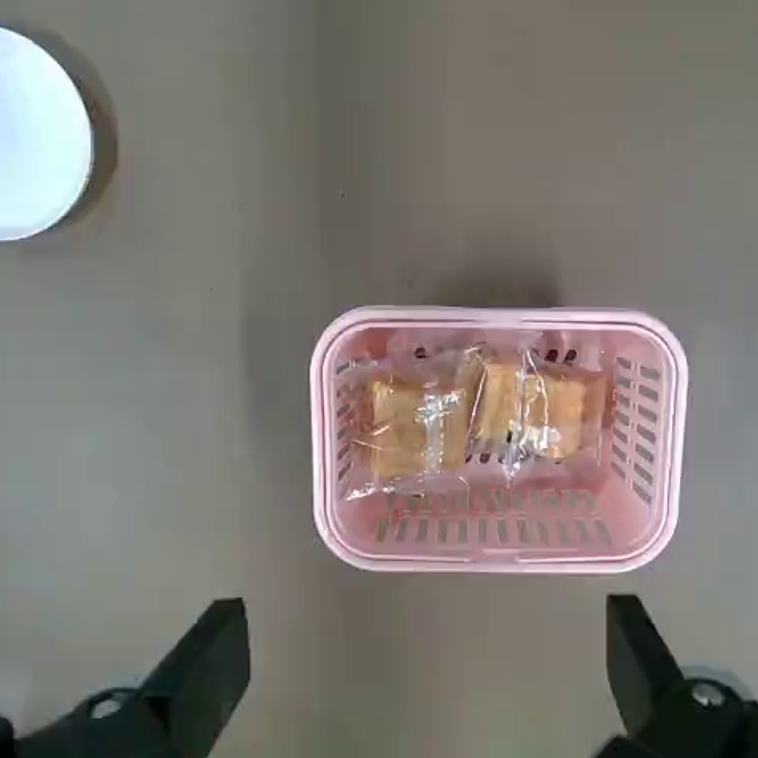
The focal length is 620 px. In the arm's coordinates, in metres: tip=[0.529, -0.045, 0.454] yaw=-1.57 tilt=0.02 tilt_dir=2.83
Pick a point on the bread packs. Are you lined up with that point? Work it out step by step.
Bread packs: pixel (464, 420)
Spot straight below the gripper: (459, 394)
Offset right in the picture ≈ 0.004 m
Offset up in the picture ≈ -0.020 m
Picture right, in the arm's axes = (cos(yaw), sin(yaw)) = (cos(-1.57), sin(-1.57)) = (0.001, -1.000)
Picture up, in the arm's axes = (-sin(yaw), cos(yaw)) = (1.000, 0.001)
Move = offset right * picture right + offset up * picture up = 0.004 * (0.001, -1.000) + (-0.020) * (1.000, 0.001) = (-0.020, -0.004) m
Target = tip + move = (0.529, -0.045) + (-0.020, -0.004) = (0.509, -0.049) m
Length of the move = sqrt((-0.020)^2 + (-0.004)^2) = 0.02040 m
Lined up (within 0.02 m)? 0.02040 >= 0.02, so no
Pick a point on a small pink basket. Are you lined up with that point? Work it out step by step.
Small pink basket: pixel (504, 533)
Spot straight below the gripper: (459, 394)
Offset right in the picture ≈ 0.037 m
Offset up in the picture ≈ -0.120 m
Picture right, in the arm's axes = (cos(yaw), sin(yaw)) = (cos(-1.57), sin(-1.57)) = (0.001, -1.000)
Picture up, in the arm's axes = (-sin(yaw), cos(yaw)) = (1.000, 0.001)
Move = offset right * picture right + offset up * picture up = 0.037 * (0.001, -1.000) + (-0.120) * (1.000, 0.001) = (-0.120, -0.037) m
Target = tip + move = (0.529, -0.045) + (-0.120, -0.037) = (0.409, -0.082) m
Length of the move = sqrt((-0.120)^2 + (-0.037)^2) = 0.126 m
Lined up (within 0.02 m)? 0.126 >= 0.02, so no
